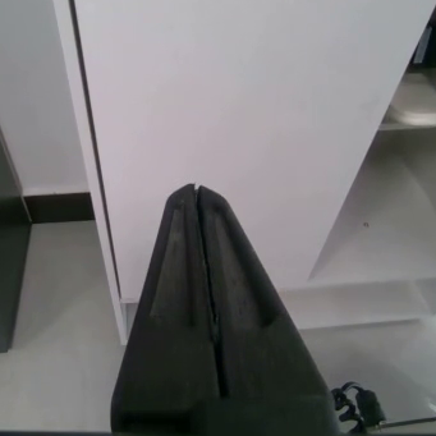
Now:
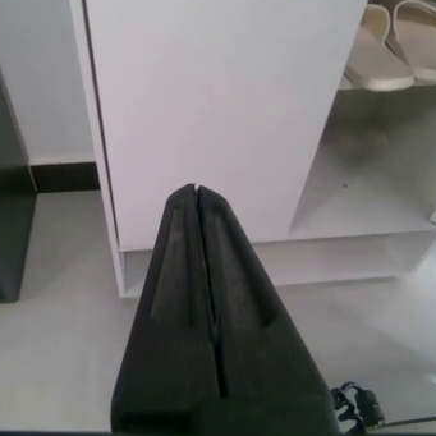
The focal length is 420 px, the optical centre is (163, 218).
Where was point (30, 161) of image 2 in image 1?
[23, 192]
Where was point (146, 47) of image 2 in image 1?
[154, 96]
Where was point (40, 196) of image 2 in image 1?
[35, 227]
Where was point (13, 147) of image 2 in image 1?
[4, 177]
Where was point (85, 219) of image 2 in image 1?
[83, 253]
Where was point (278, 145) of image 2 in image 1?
[301, 195]
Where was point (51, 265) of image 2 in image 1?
[47, 306]
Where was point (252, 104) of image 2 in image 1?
[274, 154]
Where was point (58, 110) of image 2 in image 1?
[53, 139]
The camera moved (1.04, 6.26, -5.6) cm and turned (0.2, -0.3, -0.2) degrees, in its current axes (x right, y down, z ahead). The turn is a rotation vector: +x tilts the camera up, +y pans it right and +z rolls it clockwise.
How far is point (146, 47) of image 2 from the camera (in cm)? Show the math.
Same point in image 1: (154, 96)
Lens distortion: small
Corrected for the turn = (154, 96) rotated by (-0.2, 0.3, 0.2) degrees = (157, 98)
Disparity in y = 98 − 47 = 51 px
Pixels from centre = 98 − 218 = -120 px
Depth = (focal length × move down − pixels from centre × move ahead) ÷ disparity = (420 × 6.26 − (-120) × (-5.6)) ÷ 51 = (2629.2 − 672) ÷ 51 = 1957.2 ÷ 51 = 38.4 cm
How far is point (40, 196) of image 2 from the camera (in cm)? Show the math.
Same point in image 1: (35, 227)
Lens distortion: small
Corrected for the turn = (35, 227) rotated by (-0.2, 0.3, 0.2) degrees = (37, 228)
Disparity in y = 228 − 196 = 32 px
Pixels from centre = 228 − 218 = 10 px
Depth = (focal length × move down − pixels from centre × move ahead) ÷ disparity = (420 × 6.26 − 10 × (-5.6)) ÷ 32 = (2629.2 − (-56)) ÷ 32 = 2685.2 ÷ 32 = 83.9 cm
